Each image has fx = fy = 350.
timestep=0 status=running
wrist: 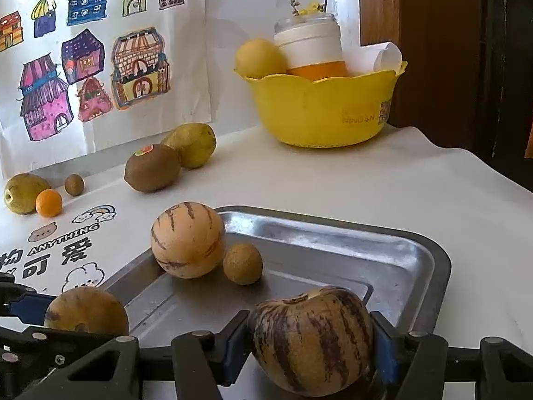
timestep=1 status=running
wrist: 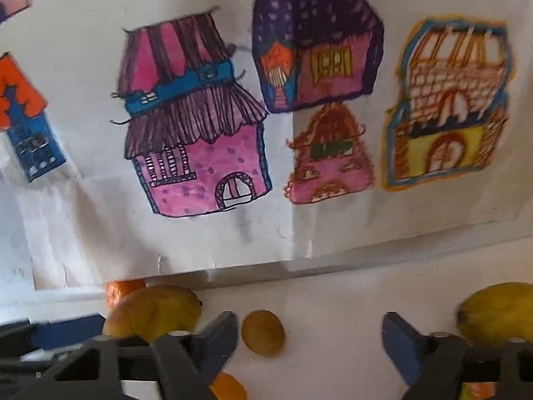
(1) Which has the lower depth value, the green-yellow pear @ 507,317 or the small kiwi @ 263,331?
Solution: green-yellow pear
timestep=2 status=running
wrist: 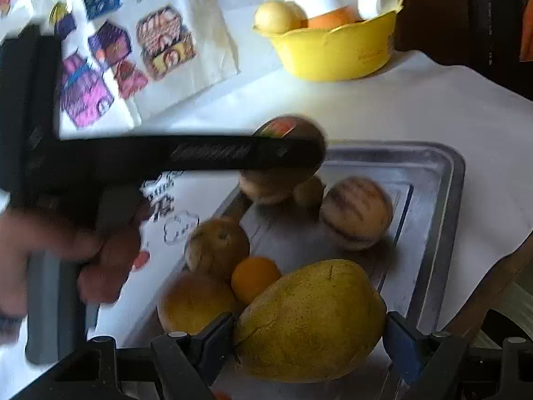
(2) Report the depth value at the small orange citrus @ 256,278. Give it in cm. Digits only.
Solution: 22.2
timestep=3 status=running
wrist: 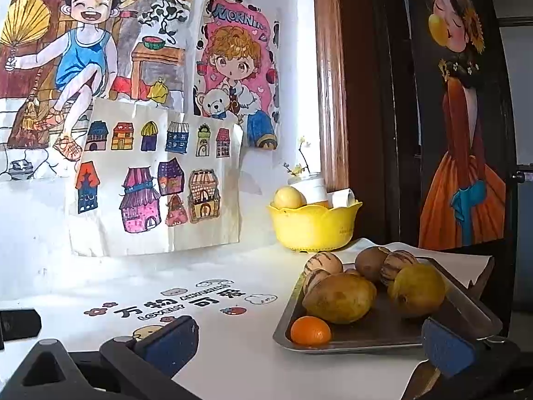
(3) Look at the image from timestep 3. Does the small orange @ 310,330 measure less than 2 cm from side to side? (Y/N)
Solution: N
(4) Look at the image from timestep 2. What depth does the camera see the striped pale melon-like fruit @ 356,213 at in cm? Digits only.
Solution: 21.8
